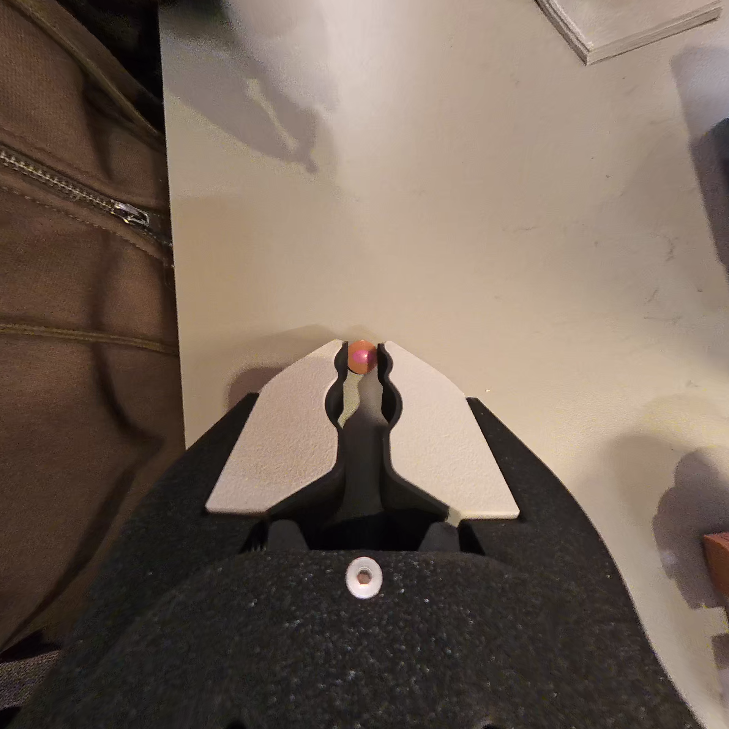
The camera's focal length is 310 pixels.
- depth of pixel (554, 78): 7.9 inches.
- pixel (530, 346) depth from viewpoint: 6.2 inches.
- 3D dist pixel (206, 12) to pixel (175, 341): 8.3 inches.
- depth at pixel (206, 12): 7.6 inches.
